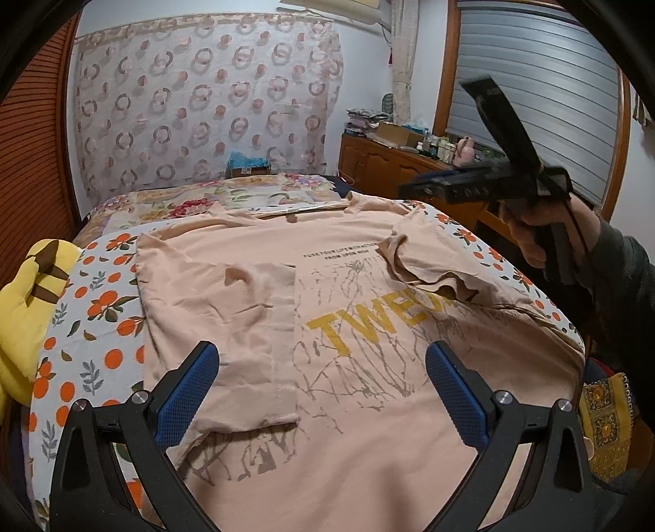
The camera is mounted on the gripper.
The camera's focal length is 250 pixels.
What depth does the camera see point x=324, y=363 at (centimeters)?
Depth: 19.0cm.
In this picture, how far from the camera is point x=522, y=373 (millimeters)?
Its depth is about 184mm.
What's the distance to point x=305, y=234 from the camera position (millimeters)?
It's 347mm away.
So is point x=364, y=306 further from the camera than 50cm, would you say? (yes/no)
no
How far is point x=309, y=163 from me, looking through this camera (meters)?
It's roughly 2.148m from the lens.
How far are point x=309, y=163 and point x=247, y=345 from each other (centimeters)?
It's about 223.0cm.
